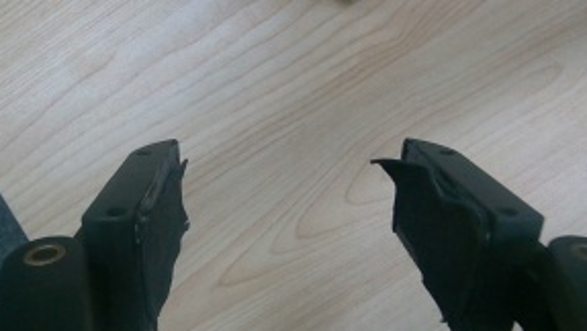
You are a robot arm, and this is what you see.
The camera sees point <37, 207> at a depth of 22.0 cm.
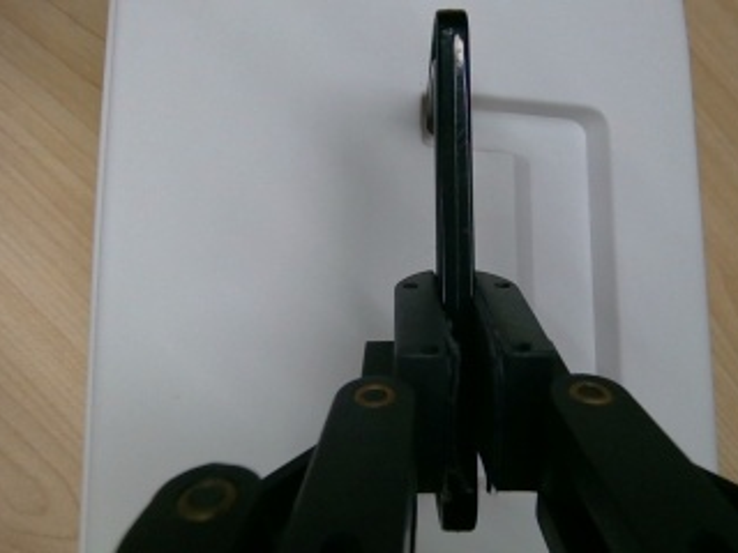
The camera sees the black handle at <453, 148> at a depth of 9.2 cm.
